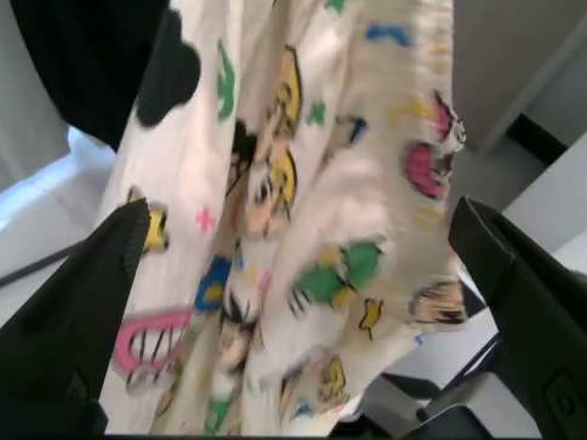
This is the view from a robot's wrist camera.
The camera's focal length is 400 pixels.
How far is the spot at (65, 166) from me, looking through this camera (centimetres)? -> roughly 101.8 cm
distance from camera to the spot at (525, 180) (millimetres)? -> roughly 1400 mm
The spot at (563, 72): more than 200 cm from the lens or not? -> nope
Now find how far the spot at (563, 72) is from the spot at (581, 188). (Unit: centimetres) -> roughly 78.5 cm
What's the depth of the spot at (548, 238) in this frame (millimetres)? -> roughly 800 mm
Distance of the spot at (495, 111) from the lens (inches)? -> roughly 52.6 in
